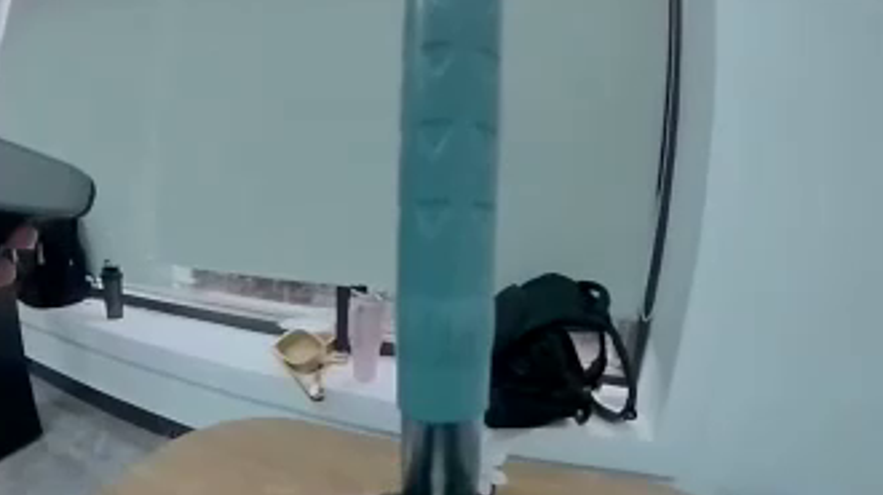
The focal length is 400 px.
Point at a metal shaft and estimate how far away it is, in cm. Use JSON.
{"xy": [442, 458], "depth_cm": 9.3}
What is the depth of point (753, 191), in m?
0.73
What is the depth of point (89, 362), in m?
1.34
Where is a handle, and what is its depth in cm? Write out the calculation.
Position in the image: (448, 143)
Endpoints: (403, 145), (496, 148)
Size in the image = sqrt((496 - 403)^2 + (148 - 145)^2) = 93 px
Real size ≈ 1.9 cm
Depth = focal length * real size / size in the image = 400 * 1.9 / 93 = 8.2 cm
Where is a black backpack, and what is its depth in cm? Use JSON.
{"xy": [544, 381], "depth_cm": 88.5}
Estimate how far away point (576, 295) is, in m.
0.94
